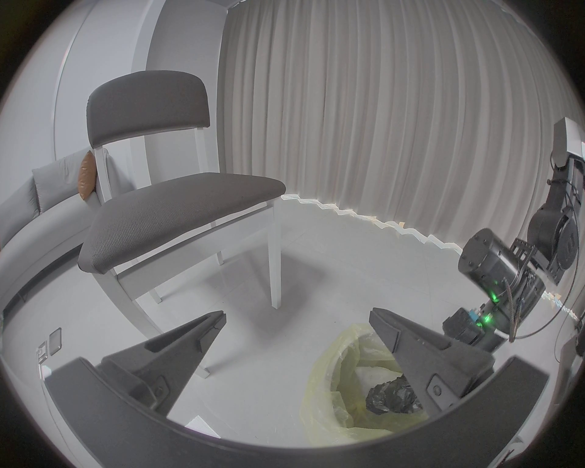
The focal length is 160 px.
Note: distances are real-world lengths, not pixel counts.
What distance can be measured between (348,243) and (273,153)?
121.3 centimetres

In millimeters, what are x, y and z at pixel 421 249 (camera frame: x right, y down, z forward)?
(924, 103, 935)

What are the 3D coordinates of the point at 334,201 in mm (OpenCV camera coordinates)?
(394, -311, 1455)

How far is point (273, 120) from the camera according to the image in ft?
4.52

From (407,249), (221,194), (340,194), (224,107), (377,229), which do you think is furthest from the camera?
(224,107)

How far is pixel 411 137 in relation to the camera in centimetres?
87.3

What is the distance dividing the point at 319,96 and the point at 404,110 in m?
0.72

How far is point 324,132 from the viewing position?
4.032 ft

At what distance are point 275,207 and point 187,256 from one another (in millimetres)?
208

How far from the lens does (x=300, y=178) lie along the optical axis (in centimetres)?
151.4

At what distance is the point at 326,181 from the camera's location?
1.36 m

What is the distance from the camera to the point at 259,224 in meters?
0.33

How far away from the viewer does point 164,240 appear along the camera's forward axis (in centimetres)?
15.7

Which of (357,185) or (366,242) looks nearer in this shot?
(366,242)

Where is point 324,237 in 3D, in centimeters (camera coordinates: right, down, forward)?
(20.5, 1.6, 100.7)

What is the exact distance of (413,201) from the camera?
1026mm

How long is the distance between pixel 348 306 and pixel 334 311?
63 millimetres

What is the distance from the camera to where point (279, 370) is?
0.36 m

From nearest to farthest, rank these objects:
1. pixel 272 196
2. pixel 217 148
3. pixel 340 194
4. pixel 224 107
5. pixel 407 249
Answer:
1. pixel 272 196
2. pixel 407 249
3. pixel 340 194
4. pixel 224 107
5. pixel 217 148

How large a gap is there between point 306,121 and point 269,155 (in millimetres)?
538

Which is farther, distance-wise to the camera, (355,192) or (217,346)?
(355,192)

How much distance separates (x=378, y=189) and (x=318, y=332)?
3.778 feet
